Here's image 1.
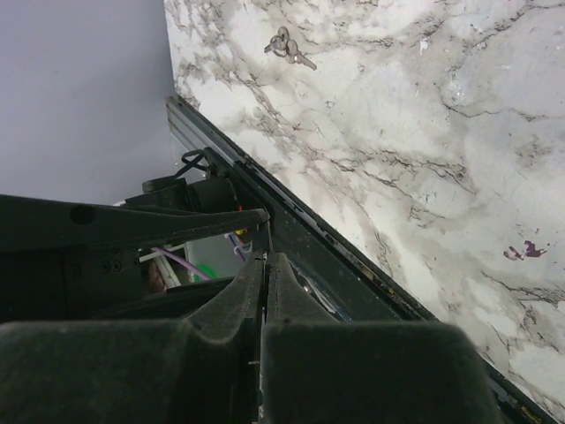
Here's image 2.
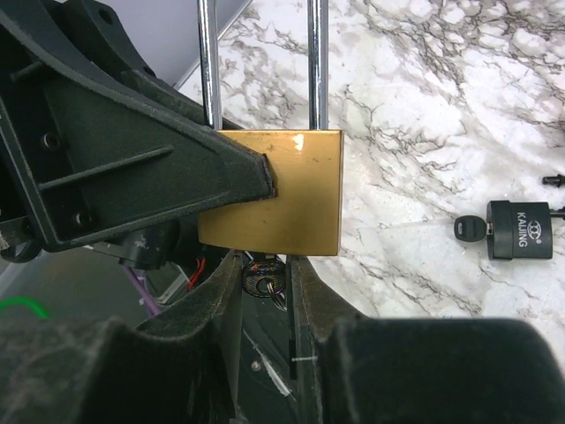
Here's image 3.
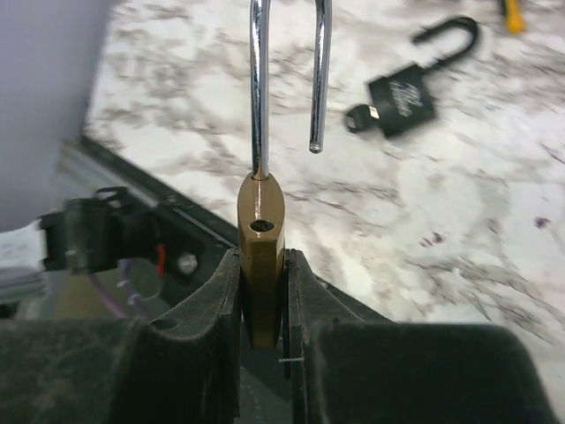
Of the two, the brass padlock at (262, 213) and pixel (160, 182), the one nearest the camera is the brass padlock at (262, 213).
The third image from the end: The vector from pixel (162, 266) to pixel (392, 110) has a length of 107.5 inches.
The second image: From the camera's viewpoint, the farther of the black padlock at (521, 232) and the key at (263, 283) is the black padlock.
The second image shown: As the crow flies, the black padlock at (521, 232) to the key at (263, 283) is 11.1 inches.
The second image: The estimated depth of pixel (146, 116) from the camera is 4.6 inches.
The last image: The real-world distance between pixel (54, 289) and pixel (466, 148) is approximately 29.0 inches.
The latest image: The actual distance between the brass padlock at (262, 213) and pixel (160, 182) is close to 17.1 inches.
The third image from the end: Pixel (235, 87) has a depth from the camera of 16.5 inches.
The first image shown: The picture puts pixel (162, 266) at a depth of 106.9 inches.
